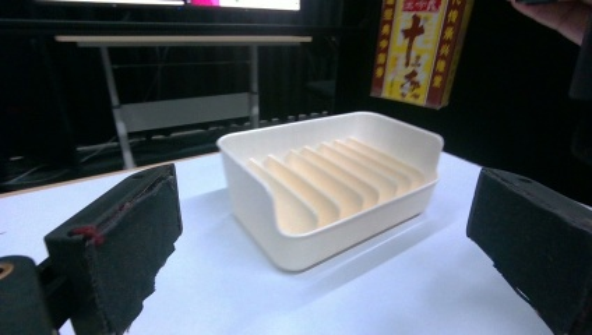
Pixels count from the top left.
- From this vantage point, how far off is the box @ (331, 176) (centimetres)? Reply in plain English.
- The box @ (331, 176) is at a depth of 31.6 centimetres.
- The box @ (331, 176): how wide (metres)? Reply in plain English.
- The box @ (331, 176) is roughly 0.240 metres across.
